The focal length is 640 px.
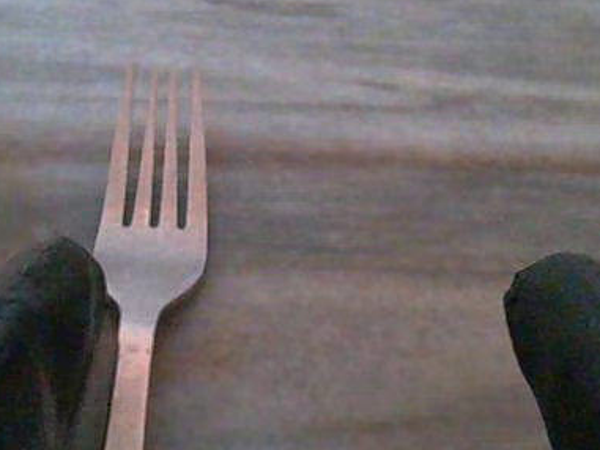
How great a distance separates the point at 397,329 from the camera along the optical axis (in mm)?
126

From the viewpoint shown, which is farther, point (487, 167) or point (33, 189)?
point (487, 167)

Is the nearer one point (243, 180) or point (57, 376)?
point (57, 376)

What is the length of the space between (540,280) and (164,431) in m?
0.065

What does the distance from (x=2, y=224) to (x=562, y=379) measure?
110 millimetres

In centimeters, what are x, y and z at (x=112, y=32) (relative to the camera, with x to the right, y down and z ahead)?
(-5.5, -5.7, 18.3)

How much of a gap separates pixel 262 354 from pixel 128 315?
27 millimetres

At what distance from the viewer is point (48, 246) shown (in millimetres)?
91

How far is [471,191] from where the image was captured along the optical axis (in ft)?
0.512

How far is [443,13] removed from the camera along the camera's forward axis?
0.213 meters

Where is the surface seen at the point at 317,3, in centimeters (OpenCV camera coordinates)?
(0.5, -7.2, 20.7)

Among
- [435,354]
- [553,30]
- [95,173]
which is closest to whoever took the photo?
[435,354]

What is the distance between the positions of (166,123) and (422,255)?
71 mm

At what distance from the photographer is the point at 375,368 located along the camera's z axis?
0.119 metres

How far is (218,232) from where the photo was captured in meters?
0.136

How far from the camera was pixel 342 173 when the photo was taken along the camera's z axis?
0.507 feet

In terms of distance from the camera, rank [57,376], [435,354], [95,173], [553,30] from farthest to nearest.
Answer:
[553,30], [95,173], [435,354], [57,376]

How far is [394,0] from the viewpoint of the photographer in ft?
0.704

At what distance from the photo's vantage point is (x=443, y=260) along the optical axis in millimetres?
140

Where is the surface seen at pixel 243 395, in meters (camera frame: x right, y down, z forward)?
(-0.010, 0.031, 0.112)

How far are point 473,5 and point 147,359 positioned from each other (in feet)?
0.556

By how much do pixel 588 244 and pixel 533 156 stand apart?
30mm

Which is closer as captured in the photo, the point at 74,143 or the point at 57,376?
the point at 57,376
